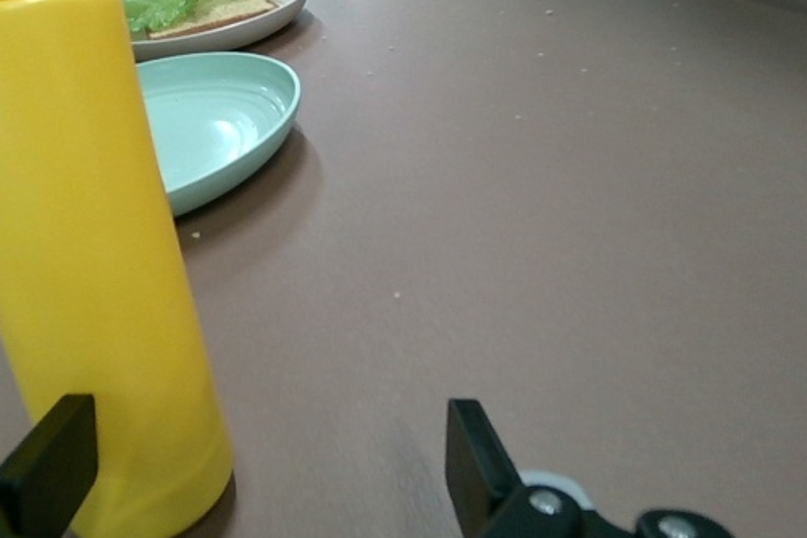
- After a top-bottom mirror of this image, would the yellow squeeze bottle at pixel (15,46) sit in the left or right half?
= left
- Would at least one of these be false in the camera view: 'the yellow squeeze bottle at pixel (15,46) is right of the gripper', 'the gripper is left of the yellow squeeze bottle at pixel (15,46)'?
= yes
